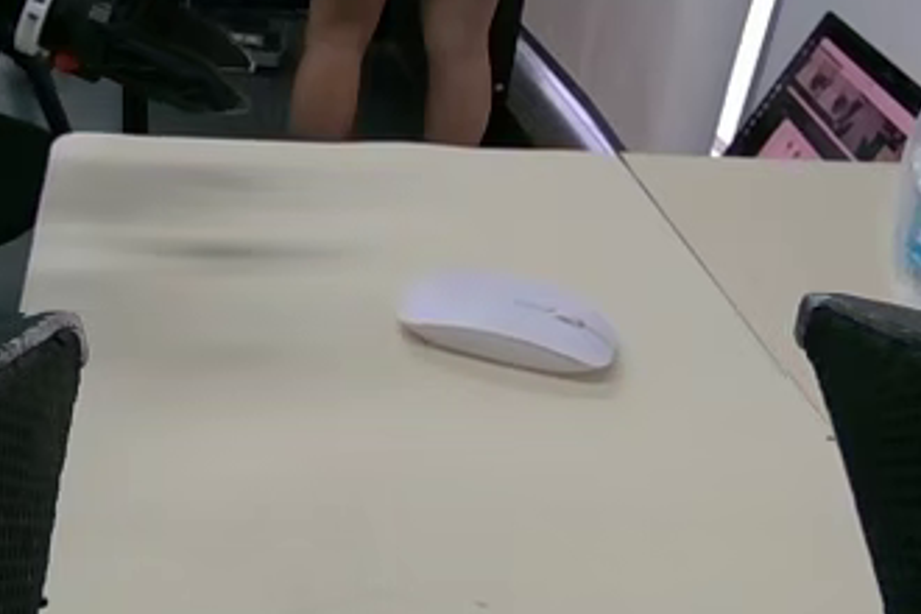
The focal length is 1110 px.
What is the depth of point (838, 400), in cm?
10.1
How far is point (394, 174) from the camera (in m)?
0.698
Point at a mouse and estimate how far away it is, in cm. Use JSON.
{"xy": [503, 322], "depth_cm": 54.9}
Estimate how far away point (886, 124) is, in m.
0.998
